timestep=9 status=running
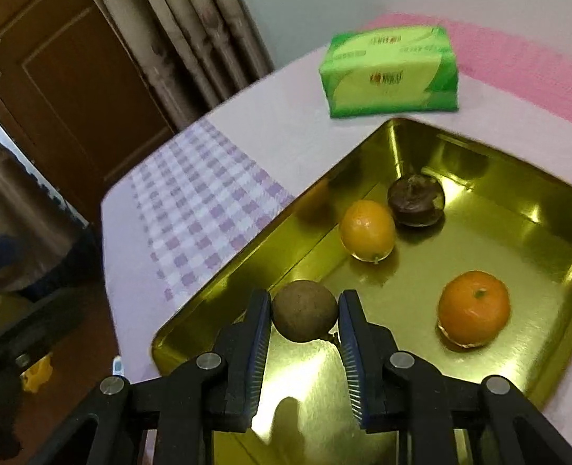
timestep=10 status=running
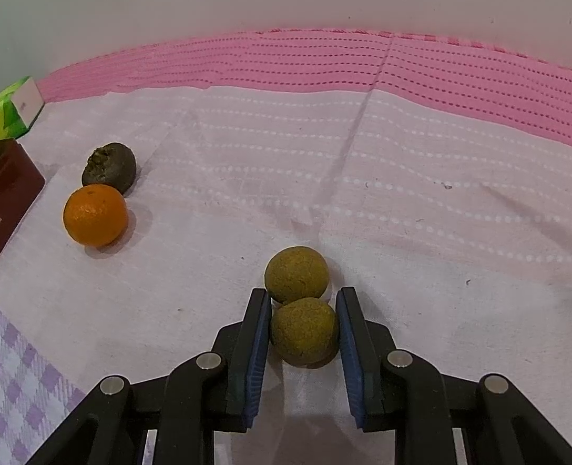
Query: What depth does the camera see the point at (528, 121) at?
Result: 19.1 cm
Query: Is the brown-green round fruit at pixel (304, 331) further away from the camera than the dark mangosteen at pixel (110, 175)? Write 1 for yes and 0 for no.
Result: 0
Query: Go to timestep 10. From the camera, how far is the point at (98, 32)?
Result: 43.2 cm
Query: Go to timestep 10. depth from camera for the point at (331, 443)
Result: 9.9 cm
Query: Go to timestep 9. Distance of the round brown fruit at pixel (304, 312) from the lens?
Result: 11.6 cm
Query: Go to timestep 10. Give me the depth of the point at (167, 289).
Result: 15.1 cm
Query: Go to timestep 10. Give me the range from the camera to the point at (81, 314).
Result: 14.7 cm
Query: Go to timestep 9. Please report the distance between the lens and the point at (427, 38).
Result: 25.8 cm
